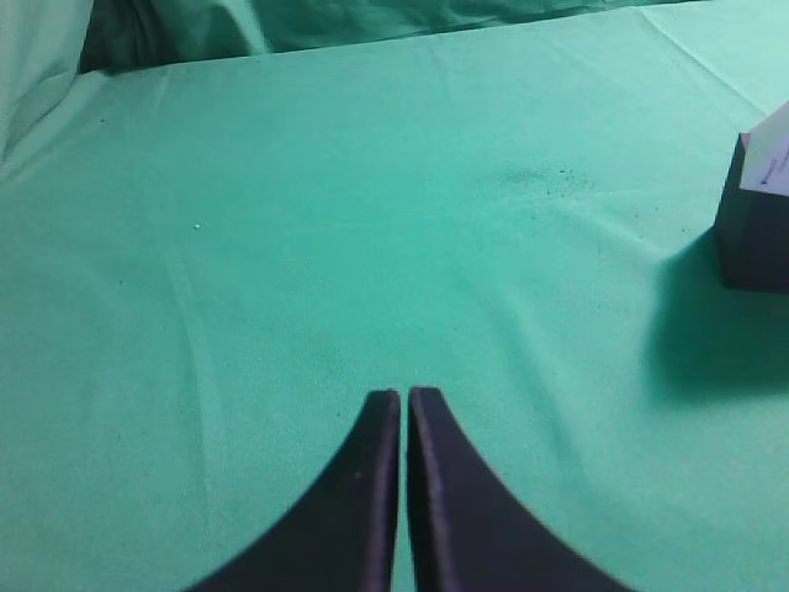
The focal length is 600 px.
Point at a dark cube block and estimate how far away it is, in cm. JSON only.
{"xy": [752, 241], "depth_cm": 30.5}
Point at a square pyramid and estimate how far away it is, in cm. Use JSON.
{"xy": [773, 154], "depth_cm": 30.0}
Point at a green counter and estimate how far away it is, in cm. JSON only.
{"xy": [370, 222], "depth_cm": 40.2}
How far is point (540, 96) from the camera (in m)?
0.511
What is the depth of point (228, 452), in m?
0.278
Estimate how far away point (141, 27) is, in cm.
64.3
